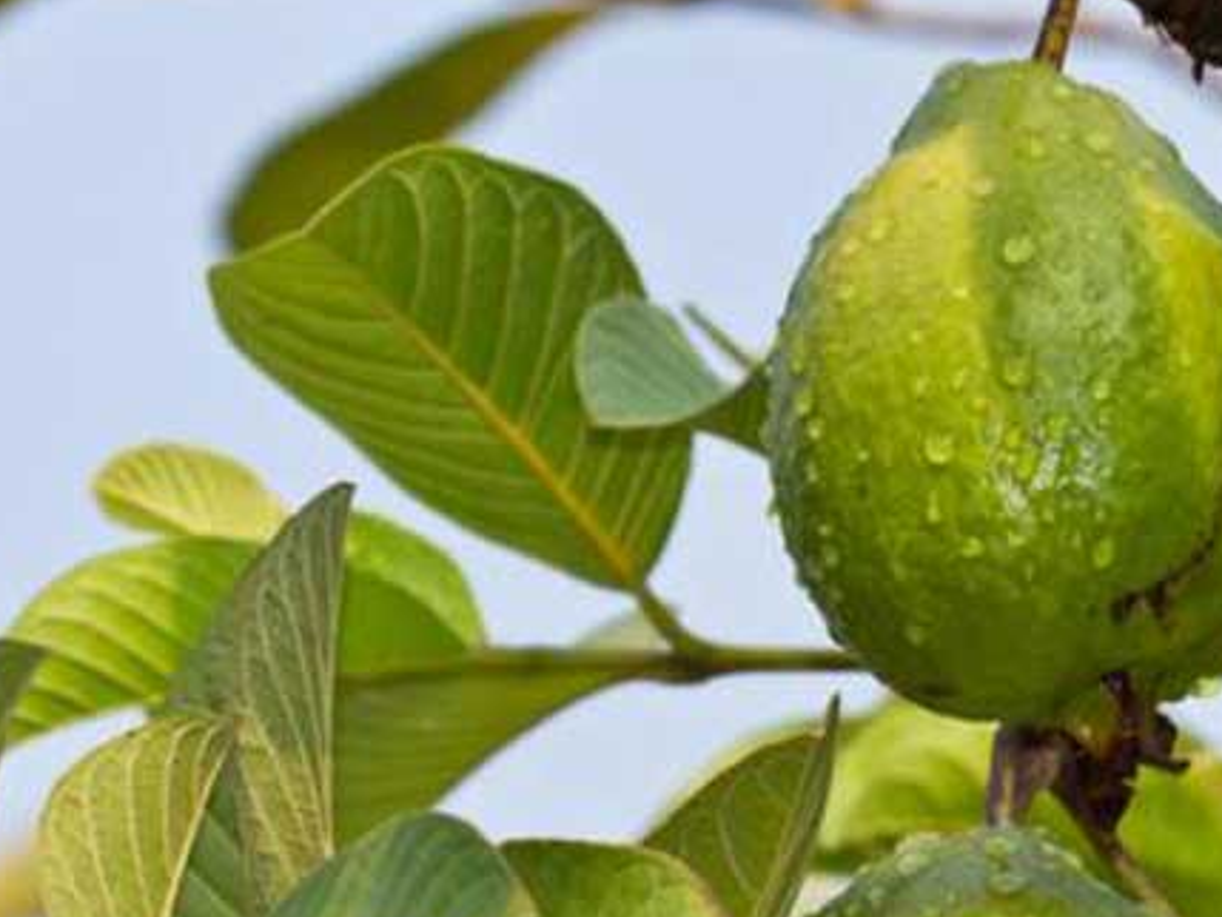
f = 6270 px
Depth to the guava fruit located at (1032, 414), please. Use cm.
71.2 cm
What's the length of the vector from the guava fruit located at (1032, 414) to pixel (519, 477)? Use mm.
142 mm
